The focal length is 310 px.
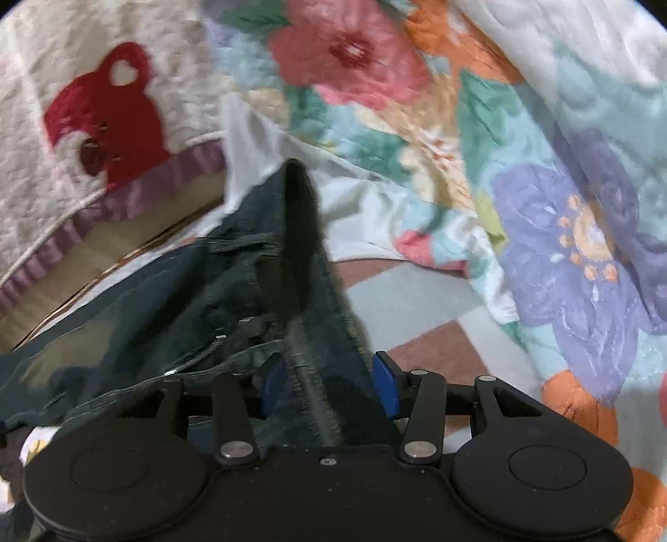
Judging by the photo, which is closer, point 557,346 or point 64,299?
point 557,346

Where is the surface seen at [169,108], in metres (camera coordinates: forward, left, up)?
(0.304, 0.196, 0.222)

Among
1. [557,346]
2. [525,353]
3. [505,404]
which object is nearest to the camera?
[505,404]

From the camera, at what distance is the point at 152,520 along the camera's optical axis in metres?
0.03

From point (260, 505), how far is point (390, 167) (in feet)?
0.87

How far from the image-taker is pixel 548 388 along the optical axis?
0.393 feet

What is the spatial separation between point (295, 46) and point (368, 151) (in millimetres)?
129

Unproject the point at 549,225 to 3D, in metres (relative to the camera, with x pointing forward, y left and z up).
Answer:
(0.141, -0.126, 0.035)

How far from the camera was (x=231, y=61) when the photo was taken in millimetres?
237

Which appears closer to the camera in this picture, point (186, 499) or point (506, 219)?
point (186, 499)

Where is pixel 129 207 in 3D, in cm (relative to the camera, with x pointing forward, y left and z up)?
(33.1, 25.2, 10.1)

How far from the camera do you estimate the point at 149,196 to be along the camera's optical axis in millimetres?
342

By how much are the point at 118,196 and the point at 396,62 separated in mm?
351

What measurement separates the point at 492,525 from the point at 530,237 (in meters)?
0.16

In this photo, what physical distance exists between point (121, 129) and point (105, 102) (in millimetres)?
44

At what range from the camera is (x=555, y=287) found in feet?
0.43

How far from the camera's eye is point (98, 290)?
403 millimetres

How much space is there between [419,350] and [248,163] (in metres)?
0.28

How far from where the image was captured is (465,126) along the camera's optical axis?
0.642 ft

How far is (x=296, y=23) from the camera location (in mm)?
214

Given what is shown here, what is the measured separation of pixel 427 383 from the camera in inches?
3.42

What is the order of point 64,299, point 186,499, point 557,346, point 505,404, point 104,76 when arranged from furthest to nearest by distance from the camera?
point 64,299 > point 104,76 > point 557,346 > point 505,404 > point 186,499
